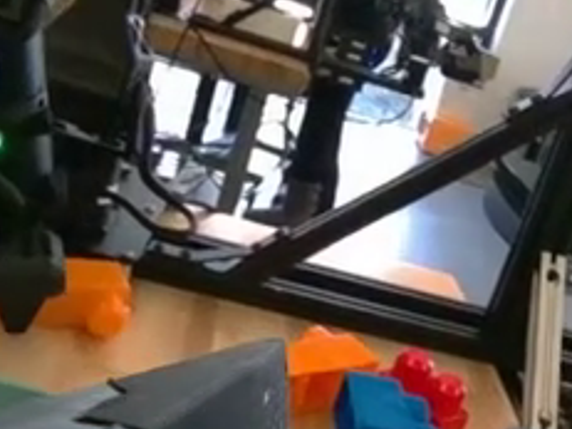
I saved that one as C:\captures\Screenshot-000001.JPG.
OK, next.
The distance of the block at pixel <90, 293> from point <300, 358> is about 14 cm.
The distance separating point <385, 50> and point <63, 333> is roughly 172 cm.
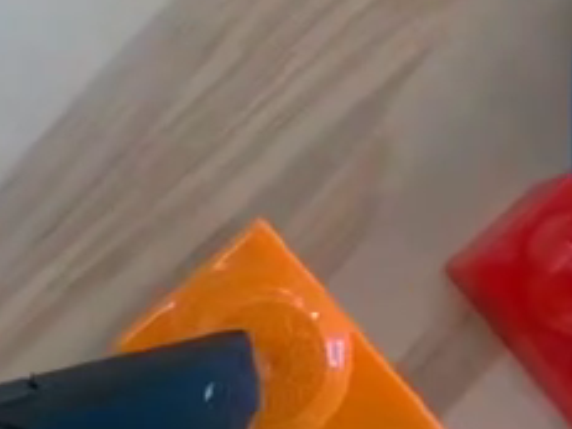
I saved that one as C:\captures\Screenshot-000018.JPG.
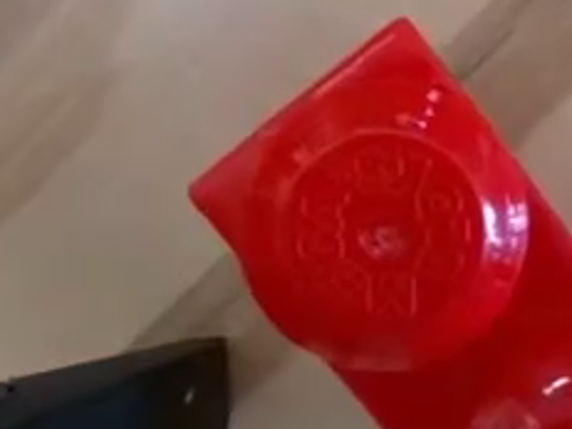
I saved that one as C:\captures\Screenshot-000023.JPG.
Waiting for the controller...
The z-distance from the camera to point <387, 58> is 8 cm.
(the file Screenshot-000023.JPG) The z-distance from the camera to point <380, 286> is 7 cm.
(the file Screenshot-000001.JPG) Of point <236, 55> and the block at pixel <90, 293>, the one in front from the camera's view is the block at pixel <90, 293>.
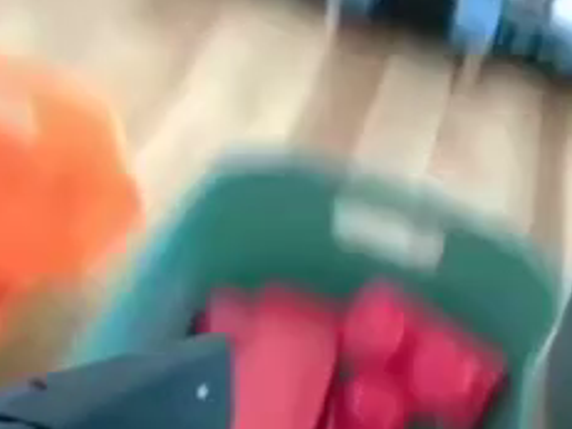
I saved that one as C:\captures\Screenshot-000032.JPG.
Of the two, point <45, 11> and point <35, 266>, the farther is point <45, 11>.
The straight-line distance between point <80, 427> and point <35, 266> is 25 cm.
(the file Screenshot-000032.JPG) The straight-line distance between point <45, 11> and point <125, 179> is 26 cm.
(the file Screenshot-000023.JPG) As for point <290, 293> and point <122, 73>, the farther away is point <122, 73>.
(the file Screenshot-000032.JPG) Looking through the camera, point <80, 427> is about 7 cm away.
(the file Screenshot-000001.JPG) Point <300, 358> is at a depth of 52 cm.
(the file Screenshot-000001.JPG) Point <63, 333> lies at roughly 54 cm from the camera.
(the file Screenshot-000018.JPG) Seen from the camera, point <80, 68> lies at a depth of 16 cm.
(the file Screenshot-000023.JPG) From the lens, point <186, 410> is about 10 cm away.
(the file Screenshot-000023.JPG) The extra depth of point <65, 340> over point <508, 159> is 4 cm.
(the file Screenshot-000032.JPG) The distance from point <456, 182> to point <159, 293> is 24 cm.
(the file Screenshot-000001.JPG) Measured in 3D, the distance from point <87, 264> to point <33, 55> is 19 cm.
